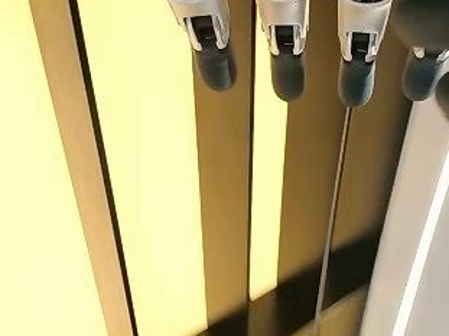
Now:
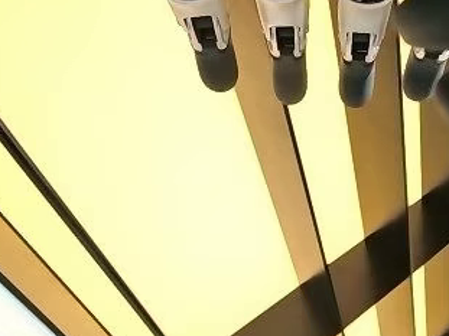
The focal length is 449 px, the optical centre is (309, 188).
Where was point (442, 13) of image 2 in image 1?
on the gripper
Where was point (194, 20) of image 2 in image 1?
on the gripper
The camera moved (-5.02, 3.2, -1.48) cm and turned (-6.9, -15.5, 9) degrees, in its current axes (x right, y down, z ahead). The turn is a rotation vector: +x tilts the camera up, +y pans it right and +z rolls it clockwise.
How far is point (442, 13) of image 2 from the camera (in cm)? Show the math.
In image 1: it moves with the camera, so can't triangulate
Depth: about 6.3 cm
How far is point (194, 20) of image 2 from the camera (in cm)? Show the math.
In image 1: it moves with the camera, so can't triangulate
Depth: about 13.3 cm
